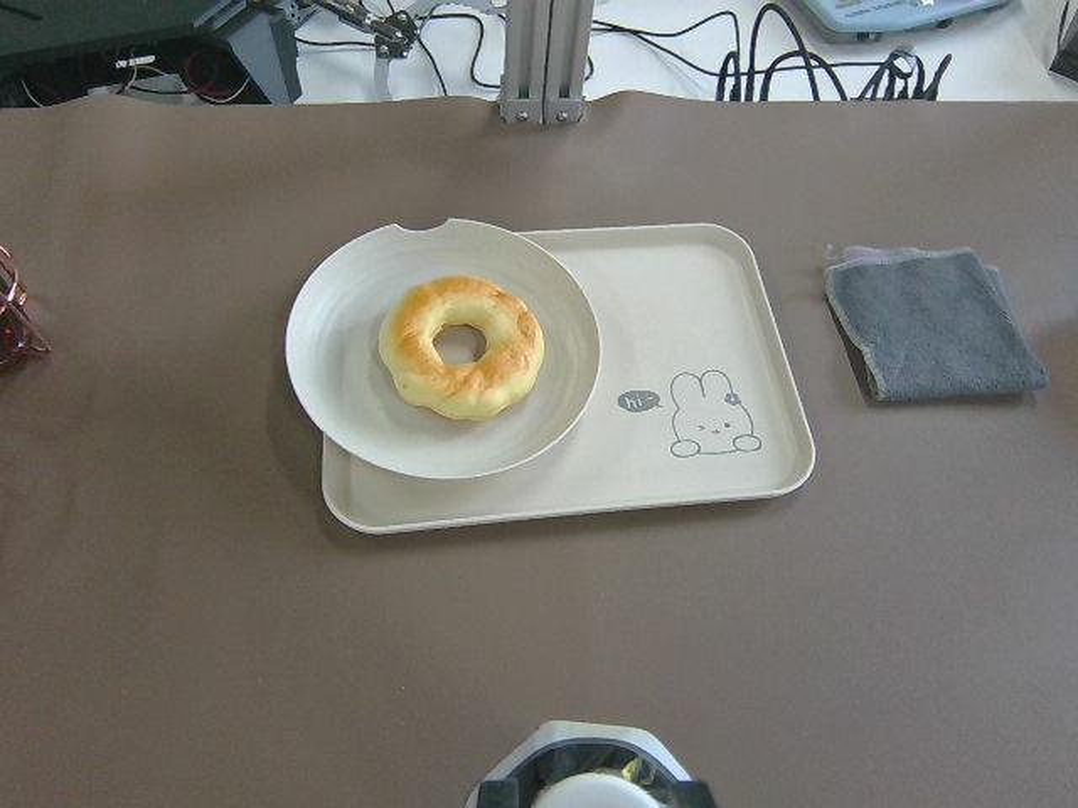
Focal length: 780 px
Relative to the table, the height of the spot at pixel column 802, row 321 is 0.0 in.
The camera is 17.7 in above the table.
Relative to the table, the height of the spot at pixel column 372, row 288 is 0.7 in.
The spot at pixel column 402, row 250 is 0.9 in above the table.
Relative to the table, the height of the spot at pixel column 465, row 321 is 0.9 in.
